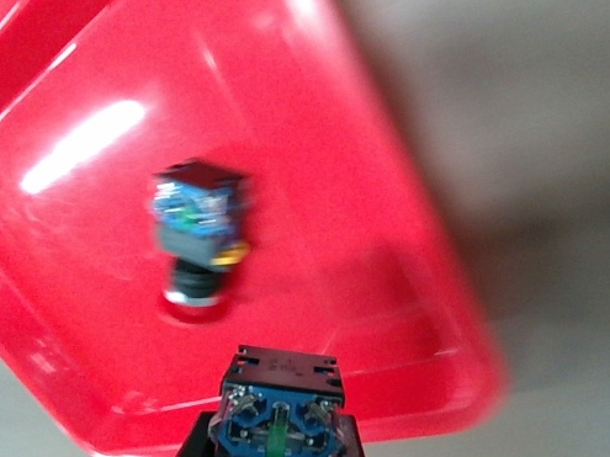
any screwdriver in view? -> No, there's no screwdriver in view.
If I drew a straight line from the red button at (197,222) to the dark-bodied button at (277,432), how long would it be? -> 11.4 centimetres
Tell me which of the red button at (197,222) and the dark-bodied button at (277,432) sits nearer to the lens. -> The dark-bodied button
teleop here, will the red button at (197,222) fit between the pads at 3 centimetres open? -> No
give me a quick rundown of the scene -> A glossy red tray sits on a blurry grey surface, with a push-button style part lying inside it that has a blue and grey block, a yellow tab and a red end. A similar black and blue block with a green centre is at the bottom edge of the frame, close to the camera. The rest of the visible tray looks empty apart from glare.
